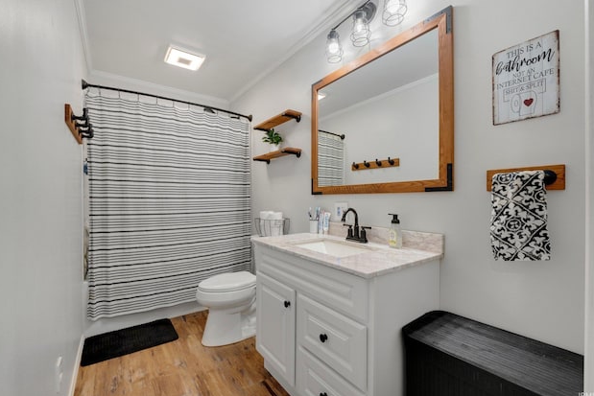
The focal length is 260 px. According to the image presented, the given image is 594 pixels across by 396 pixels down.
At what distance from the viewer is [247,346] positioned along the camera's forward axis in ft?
6.56

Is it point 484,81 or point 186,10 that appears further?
point 186,10

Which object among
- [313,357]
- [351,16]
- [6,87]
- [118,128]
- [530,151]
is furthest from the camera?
[118,128]

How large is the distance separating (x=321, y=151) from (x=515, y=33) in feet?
3.93

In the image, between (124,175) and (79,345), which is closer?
(79,345)

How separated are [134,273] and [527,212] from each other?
2647 millimetres

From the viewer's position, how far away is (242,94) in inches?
121

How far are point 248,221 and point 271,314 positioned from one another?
1.46 metres

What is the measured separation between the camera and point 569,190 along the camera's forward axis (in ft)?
3.04

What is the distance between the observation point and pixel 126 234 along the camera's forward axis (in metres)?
2.17

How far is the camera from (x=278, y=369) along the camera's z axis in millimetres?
1470

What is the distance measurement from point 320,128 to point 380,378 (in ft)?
5.16

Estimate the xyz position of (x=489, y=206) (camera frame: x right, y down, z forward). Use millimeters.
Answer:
(824, 37, 1108)

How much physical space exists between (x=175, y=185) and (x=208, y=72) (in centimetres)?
123

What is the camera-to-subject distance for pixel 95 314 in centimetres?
207

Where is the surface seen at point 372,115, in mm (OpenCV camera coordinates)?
(467, -510, 1591)

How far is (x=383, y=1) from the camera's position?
1516mm

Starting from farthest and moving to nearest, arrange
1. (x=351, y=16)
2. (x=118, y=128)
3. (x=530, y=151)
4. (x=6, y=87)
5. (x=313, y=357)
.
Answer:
(x=118, y=128)
(x=351, y=16)
(x=313, y=357)
(x=530, y=151)
(x=6, y=87)

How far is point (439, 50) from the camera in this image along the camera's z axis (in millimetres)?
1260

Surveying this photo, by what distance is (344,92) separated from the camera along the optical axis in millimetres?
1764

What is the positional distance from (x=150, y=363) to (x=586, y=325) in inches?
87.7

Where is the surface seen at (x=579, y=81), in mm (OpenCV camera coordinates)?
(983, -408, 904)
